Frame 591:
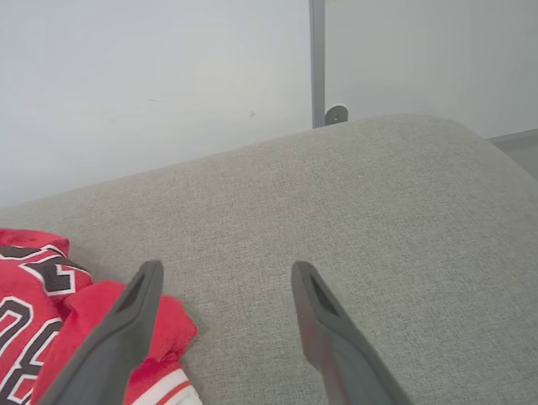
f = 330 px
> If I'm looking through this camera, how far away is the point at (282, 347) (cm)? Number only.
21.9
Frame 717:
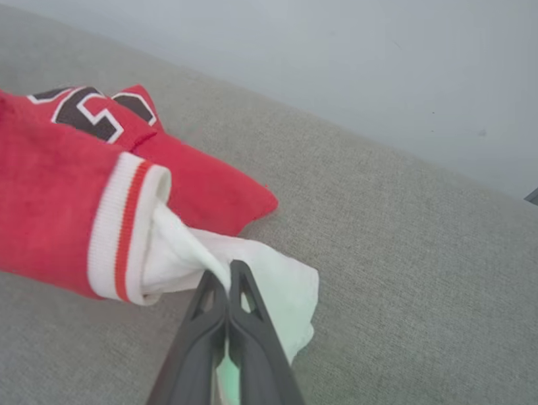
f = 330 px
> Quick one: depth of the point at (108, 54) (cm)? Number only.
36.5
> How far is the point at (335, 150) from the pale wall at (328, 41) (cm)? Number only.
19.5
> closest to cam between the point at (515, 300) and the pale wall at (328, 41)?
point at (515, 300)
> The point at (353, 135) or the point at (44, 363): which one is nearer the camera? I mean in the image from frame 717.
point at (44, 363)
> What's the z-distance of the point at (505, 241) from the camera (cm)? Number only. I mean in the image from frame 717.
28.5
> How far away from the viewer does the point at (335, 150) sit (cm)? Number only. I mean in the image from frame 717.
31.6
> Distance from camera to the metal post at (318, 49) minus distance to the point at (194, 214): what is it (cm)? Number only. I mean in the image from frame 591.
19.4
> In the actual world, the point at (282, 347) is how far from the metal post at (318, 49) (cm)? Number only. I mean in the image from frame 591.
44.4
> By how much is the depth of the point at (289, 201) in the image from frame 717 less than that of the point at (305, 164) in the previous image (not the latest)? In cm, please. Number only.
9.7
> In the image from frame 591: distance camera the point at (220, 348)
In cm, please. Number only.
22.0
